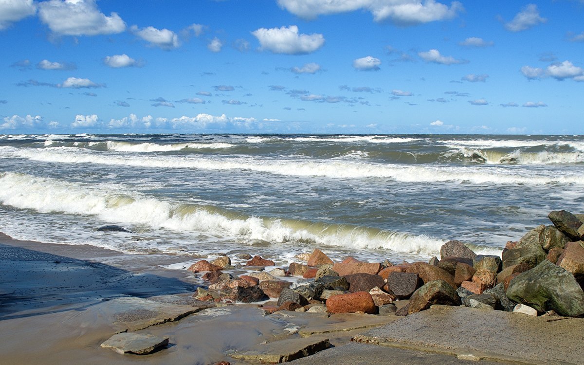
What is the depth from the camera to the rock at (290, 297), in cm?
550.4
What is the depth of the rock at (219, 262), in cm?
785.5
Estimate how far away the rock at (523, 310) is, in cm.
436.7
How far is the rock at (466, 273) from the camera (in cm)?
593.0
